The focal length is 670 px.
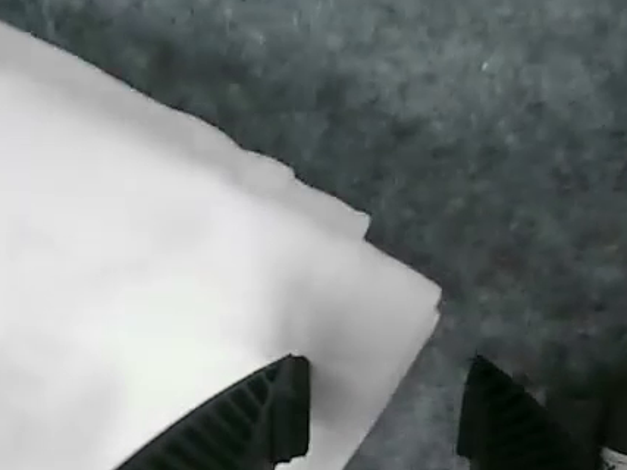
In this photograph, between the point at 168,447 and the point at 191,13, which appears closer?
the point at 168,447

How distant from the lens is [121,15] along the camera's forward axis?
0.15 m

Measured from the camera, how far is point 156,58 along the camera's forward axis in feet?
0.49

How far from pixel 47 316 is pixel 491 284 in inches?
4.24

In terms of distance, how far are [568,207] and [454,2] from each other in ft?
0.18

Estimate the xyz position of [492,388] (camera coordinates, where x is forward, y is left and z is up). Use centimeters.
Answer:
(12.0, -3.3, -2.8)

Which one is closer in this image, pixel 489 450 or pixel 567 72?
pixel 489 450

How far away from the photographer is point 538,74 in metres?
0.15

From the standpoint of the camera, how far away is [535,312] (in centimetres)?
16.7

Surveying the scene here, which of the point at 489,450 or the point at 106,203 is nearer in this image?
the point at 489,450

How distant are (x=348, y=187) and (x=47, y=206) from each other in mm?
69

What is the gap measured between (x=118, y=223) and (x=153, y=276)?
0.58 inches

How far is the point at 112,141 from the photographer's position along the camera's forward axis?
0.15m

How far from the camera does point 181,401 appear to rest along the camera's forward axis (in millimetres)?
153

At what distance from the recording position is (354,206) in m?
0.16

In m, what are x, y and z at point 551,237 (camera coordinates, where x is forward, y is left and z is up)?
(0.162, -0.058, -0.001)

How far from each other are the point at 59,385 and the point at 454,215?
10.3 centimetres

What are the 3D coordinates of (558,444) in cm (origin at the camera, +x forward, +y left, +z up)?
(10.2, -3.8, -3.3)

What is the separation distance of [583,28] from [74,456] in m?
0.15

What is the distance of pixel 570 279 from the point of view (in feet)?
0.54

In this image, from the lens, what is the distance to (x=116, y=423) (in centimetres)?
15.5
